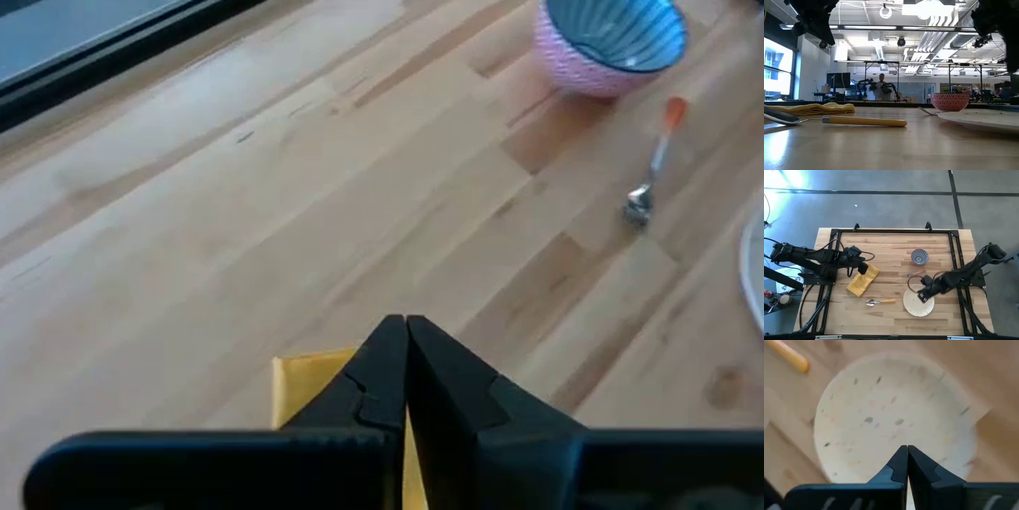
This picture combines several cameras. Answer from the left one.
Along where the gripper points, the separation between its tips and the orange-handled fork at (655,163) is 0.296 m.
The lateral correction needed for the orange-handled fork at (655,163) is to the right.
